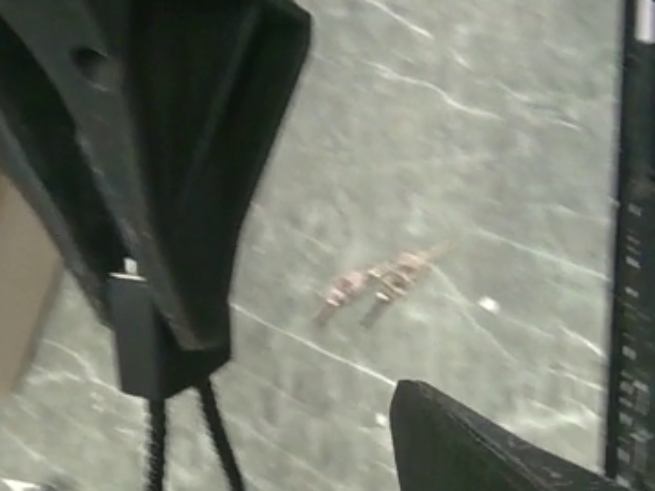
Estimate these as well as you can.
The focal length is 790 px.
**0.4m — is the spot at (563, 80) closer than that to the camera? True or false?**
false

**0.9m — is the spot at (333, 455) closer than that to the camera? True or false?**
true

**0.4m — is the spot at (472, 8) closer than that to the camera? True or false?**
false

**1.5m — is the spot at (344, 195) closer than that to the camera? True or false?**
true

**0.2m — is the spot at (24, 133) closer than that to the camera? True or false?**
true

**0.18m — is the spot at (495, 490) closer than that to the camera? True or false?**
true

